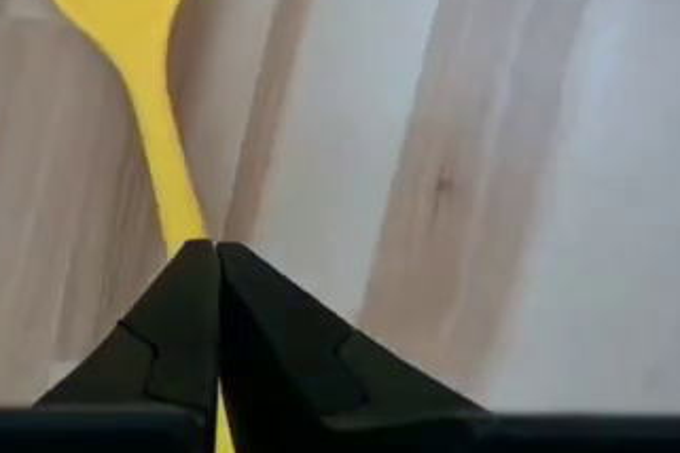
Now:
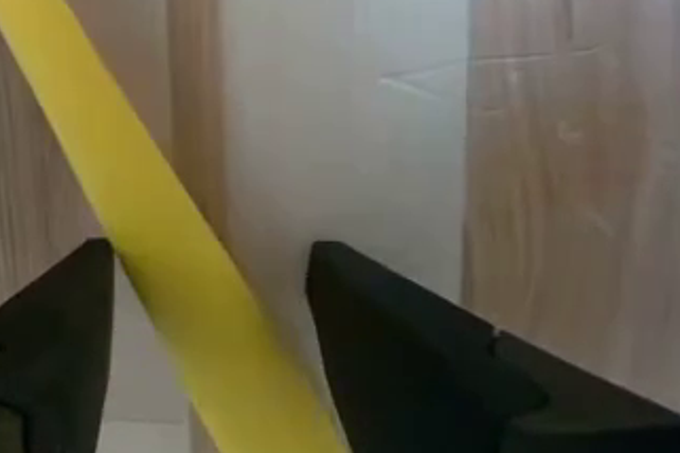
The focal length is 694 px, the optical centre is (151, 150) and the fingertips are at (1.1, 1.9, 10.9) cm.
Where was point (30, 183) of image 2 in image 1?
[137, 246]
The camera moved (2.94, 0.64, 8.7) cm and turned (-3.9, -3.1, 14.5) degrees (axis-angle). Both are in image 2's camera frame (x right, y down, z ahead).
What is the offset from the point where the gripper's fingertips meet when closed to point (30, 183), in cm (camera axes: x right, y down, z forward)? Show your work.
In image 1: (137, 246)
Lens distortion: small
With the camera's turn undone = (137, 246) rotated by (3.9, 3.1, -14.5) degrees = (193, 195)
Disparity in x = 193 - 30 = 163 px
Pixels from centre = 193 - 151 = 42 px
Depth = (focal length * move right - pixels from centre * move ahead) / disparity = (694 * 2.94 - 42 * 8.7) / 163 = (2040.36 - 365.4) / 163 = 1674.96 / 163 = 10.3 cm
Right of the camera = (x - centre x) * depth / focal length = (30 - 151) * 10.3 / 694 = -1.8 cm
Down from the camera = (y - centre y) * depth / focal length = (183 - 150) * 10.3 / 694 = 0.5 cm
Offset = (right, down, depth) - fingertips = (-1.8, 0.5, 10.3) - (1.1, 1.9, 10.9) = (-2.9, -1.4, -0.6) cm
Between the fingers? maybe
